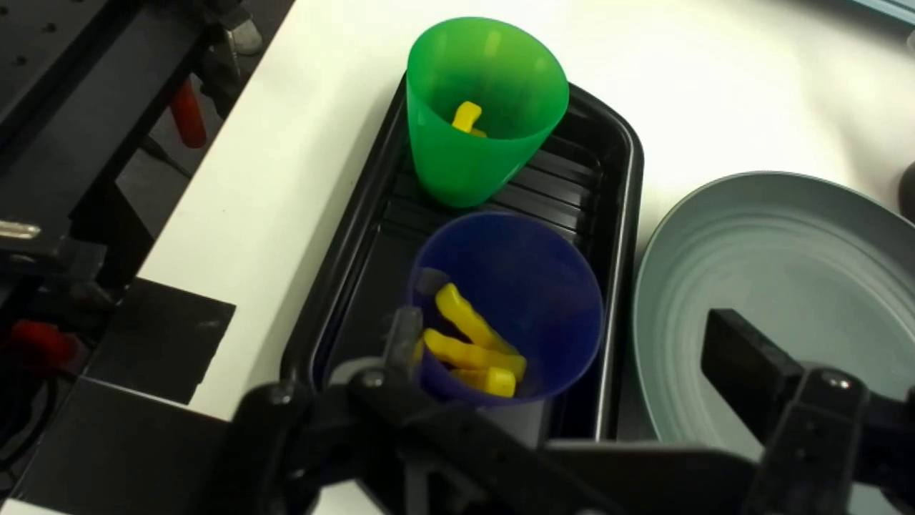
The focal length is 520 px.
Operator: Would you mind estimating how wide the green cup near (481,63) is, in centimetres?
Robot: 7.4 centimetres.
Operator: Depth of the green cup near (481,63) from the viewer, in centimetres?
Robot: 27.8 centimetres.
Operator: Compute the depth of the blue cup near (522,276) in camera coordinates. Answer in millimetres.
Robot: 241 millimetres.
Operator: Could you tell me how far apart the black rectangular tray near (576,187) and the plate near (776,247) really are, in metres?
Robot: 0.133 metres.
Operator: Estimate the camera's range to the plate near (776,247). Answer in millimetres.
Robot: 332 millimetres.
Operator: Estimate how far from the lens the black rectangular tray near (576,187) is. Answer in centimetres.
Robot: 32.9 centimetres.
